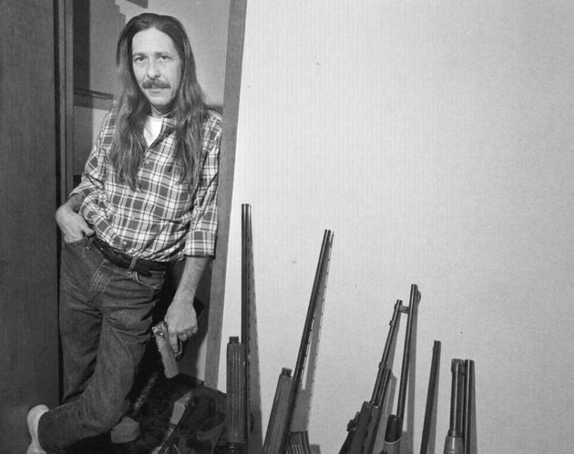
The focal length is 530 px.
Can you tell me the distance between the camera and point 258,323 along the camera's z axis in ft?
4.63

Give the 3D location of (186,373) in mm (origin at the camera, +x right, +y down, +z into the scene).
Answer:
(-367, 531, 1871)

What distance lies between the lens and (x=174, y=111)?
4.67ft

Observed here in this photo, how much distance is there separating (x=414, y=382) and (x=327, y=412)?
25cm

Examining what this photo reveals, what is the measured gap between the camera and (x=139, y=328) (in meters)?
1.45

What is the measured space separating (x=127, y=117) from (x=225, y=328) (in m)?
0.64

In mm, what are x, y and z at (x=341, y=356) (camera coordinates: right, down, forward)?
(136, 326, 1315)

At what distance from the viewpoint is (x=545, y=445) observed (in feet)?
3.68

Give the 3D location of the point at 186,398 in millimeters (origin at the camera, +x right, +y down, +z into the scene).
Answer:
(-333, 571, 1709)

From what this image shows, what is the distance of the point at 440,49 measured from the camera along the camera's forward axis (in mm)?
1156

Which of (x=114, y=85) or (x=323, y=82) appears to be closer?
(x=323, y=82)

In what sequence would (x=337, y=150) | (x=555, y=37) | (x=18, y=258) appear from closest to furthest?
(x=555, y=37)
(x=337, y=150)
(x=18, y=258)

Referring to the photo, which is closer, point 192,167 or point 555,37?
point 555,37

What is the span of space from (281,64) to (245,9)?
6.7 inches

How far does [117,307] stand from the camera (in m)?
1.44

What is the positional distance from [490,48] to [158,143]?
0.83 meters

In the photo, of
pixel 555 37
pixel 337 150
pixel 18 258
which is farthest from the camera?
pixel 18 258

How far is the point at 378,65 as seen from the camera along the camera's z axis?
1214 millimetres

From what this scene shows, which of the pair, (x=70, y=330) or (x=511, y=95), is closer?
(x=511, y=95)

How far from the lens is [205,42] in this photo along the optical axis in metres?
1.43

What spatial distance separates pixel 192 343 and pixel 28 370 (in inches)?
20.6

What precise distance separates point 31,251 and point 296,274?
2.69ft

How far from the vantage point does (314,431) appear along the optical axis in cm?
136
